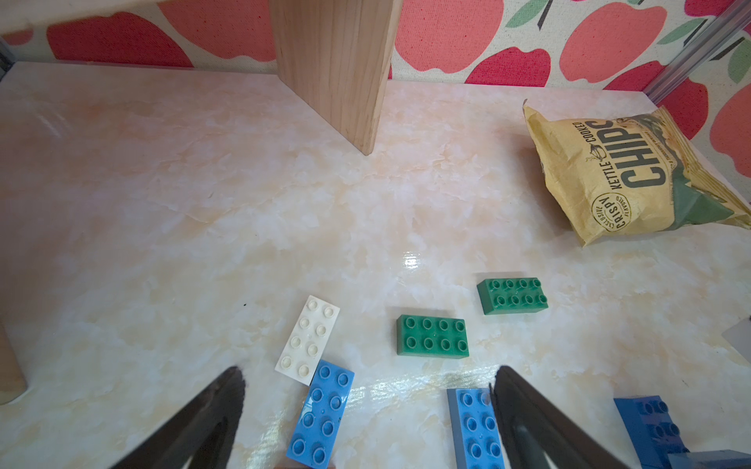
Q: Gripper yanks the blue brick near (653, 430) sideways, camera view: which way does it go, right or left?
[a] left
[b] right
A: a
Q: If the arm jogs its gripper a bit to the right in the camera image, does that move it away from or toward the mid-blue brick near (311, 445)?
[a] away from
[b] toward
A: a
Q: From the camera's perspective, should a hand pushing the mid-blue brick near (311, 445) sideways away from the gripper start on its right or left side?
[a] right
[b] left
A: a
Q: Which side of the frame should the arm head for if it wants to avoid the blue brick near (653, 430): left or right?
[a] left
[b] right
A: a
